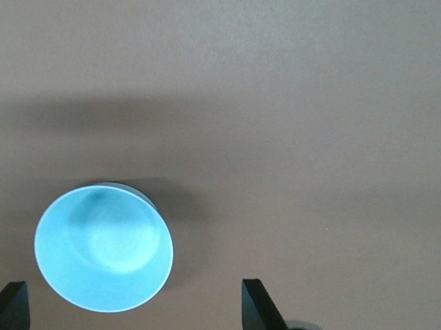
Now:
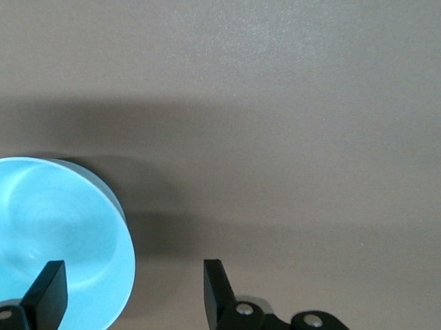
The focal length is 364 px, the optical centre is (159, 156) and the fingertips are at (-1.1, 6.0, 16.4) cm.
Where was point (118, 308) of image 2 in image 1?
[160, 282]
